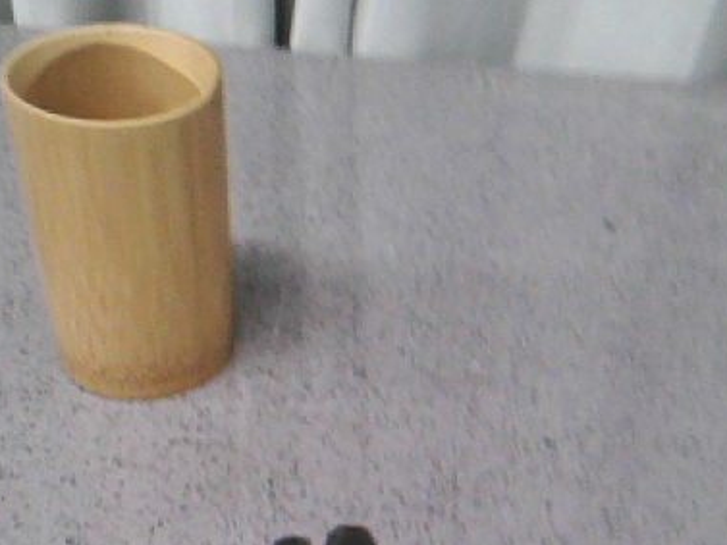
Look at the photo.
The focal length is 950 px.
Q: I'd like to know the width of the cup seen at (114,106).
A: approximately 7.5 centimetres
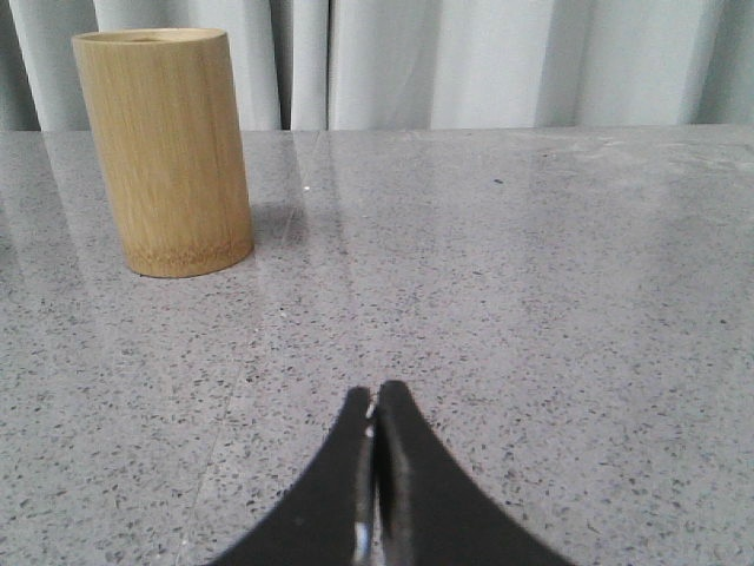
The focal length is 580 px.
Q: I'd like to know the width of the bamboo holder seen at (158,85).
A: approximately 7.6 centimetres
